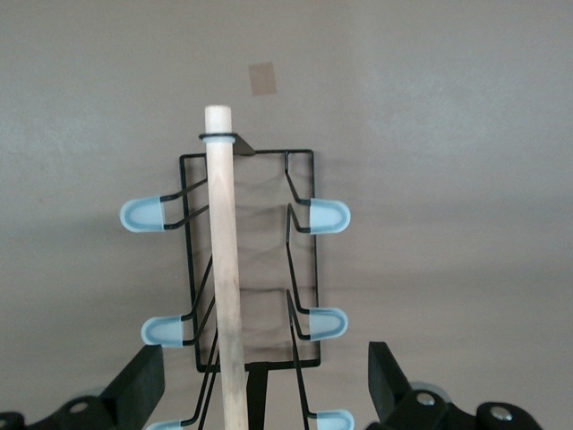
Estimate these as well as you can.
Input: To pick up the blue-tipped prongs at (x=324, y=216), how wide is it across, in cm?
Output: About 2.5 centimeters across.
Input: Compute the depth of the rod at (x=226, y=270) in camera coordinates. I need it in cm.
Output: 17.9 centimeters.
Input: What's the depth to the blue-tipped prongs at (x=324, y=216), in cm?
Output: 20.5 centimeters.
